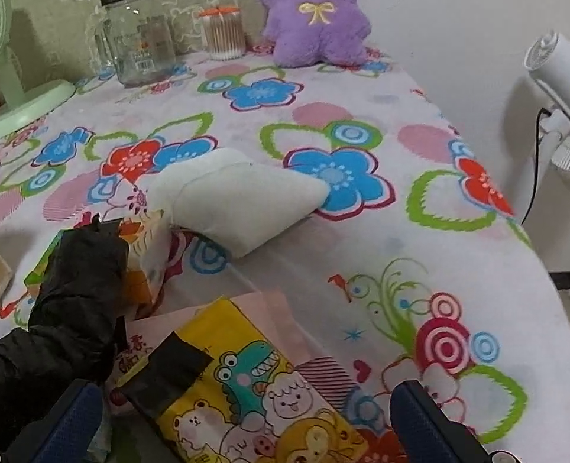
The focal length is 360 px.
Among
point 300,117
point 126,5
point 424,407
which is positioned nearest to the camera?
point 424,407

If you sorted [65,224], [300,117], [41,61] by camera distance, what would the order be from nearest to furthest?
[65,224], [300,117], [41,61]

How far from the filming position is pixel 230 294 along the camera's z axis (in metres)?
0.17

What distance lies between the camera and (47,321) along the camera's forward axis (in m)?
0.11

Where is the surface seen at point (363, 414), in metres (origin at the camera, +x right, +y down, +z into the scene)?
(0.032, 0.069, 0.125)

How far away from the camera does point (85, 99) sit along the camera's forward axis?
0.45m

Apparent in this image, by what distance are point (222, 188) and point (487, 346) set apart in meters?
0.16

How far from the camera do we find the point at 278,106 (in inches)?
13.18

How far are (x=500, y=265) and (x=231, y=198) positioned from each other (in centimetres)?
15.5

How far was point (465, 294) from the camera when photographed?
0.17 metres

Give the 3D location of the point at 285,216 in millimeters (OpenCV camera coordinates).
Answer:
(1, -8, 192)

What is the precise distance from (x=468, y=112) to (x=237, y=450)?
705mm

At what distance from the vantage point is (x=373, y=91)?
1.182 ft

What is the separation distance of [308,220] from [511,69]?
0.62 metres

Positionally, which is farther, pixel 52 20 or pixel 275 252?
pixel 52 20

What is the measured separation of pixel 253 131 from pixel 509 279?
22.2 cm

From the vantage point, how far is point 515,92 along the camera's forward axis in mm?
574

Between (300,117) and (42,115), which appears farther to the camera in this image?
(42,115)

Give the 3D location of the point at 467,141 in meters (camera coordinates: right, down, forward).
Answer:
(0.368, -0.189, 0.656)

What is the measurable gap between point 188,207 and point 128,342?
0.08 meters

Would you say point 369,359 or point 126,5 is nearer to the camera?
point 369,359

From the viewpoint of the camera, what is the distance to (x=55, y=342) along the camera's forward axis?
10.4cm

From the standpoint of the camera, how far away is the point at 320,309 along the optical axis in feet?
0.54
